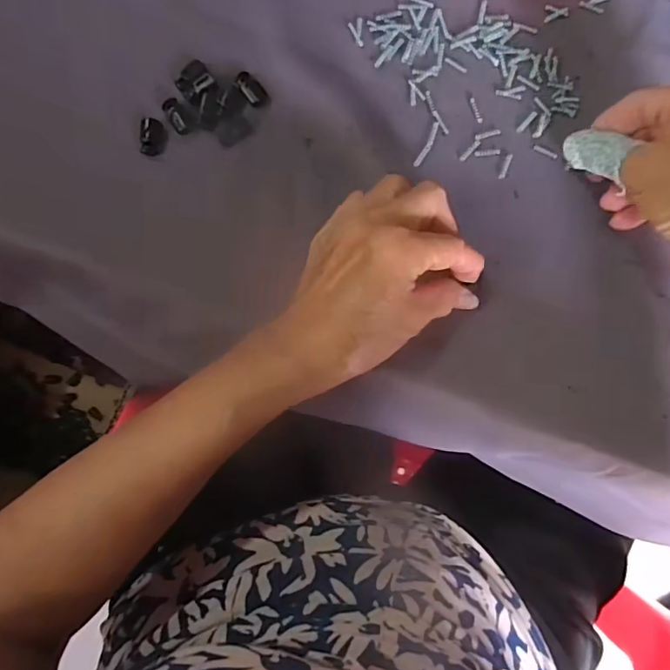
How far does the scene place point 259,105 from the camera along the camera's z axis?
1.046 ft

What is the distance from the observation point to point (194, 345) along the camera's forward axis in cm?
32.1

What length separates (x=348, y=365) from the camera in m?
0.268

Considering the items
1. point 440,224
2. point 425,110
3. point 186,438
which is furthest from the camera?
point 425,110

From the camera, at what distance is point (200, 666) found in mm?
232

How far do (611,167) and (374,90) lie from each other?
5.80 inches

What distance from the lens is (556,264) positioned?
327mm

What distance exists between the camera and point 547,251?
0.327 m

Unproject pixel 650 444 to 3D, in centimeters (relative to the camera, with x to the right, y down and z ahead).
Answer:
(20.2, 7.0, 33.3)

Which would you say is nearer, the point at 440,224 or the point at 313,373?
the point at 313,373

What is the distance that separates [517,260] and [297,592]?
0.243 meters

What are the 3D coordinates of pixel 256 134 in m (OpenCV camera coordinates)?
(-0.048, -0.123, 0.319)

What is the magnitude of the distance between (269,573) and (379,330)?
0.171 m

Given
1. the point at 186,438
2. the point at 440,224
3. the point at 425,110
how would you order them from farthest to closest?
1. the point at 425,110
2. the point at 440,224
3. the point at 186,438

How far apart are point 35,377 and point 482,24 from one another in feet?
2.508

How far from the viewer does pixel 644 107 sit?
293 mm

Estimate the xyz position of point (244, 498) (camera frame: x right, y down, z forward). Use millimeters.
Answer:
(-82, 147, 467)

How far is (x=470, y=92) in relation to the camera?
1.086ft

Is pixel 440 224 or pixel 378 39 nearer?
pixel 440 224

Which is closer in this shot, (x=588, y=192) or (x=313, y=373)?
(x=313, y=373)

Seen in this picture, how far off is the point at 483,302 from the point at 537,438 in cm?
9.6

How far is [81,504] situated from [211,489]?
0.204 m

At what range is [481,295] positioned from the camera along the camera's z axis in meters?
0.327
